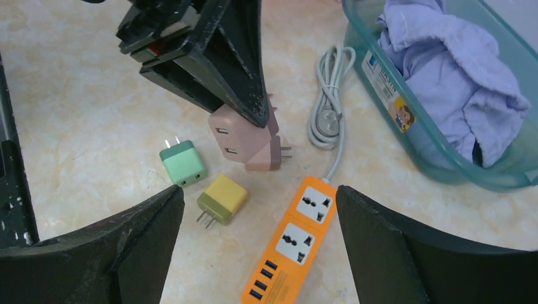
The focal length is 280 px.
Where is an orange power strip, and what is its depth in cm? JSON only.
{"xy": [279, 275], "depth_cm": 27.5}
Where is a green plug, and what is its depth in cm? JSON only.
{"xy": [180, 156], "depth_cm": 32.3}
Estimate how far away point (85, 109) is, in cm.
36.4
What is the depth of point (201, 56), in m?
0.141
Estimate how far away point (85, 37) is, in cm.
41.8
